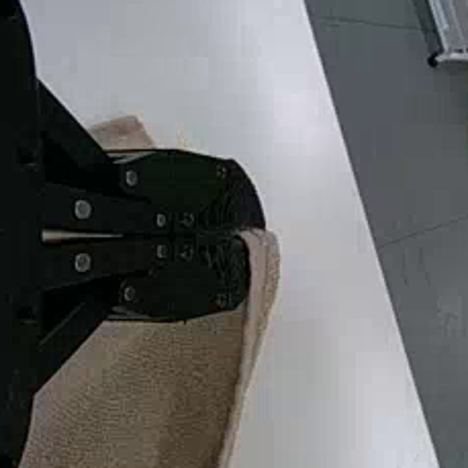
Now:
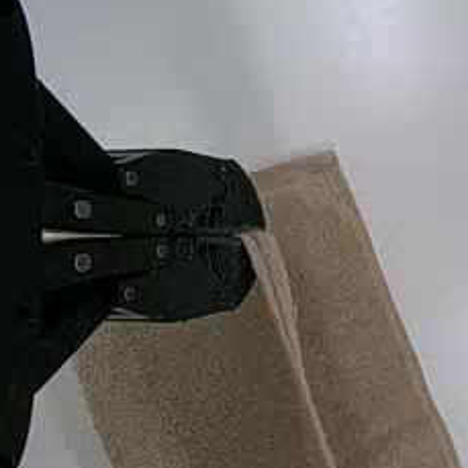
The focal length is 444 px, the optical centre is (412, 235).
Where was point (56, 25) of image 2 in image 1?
out of view
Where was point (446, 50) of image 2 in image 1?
[254, 81]
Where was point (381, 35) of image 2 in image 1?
[185, 56]
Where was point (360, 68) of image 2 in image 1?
[156, 78]
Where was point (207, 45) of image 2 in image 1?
out of view
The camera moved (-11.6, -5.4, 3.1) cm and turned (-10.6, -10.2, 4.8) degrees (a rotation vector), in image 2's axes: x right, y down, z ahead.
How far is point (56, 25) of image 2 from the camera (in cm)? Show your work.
Match in image 1: out of view, so can't triangulate
Estimated depth ≈ 23.4 cm
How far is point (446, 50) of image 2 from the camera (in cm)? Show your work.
Match in image 1: (254, 81)
Lens distortion: small
With the camera's turn undone = (254, 81) rotated by (10.6, 10.2, -4.8) degrees = (314, 4)
Disparity in x = 314 − 446 = -132 px
Pixels from centre = 314 − 412 = -98 px
Depth = (focal length × move right − pixels from centre × move ahead) ÷ disparity = (444 × (-11.6) − (-98) × 3.1) ÷ (-132) = (-5150.4 − (-303.8)) ÷ (-132) = -4846.6 ÷ (-132) = 36.7 cm
